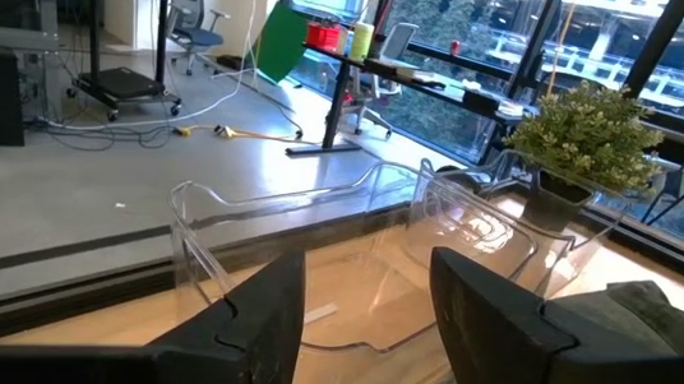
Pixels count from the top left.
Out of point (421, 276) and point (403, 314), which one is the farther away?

point (421, 276)

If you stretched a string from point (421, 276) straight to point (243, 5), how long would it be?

474.8 cm

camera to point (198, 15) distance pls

455.5 cm

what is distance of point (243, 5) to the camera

451.6 cm

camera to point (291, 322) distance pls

8.8 cm

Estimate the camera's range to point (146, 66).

371.8 cm

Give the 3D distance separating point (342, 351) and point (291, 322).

25.3 cm

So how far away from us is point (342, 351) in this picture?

32.1 cm

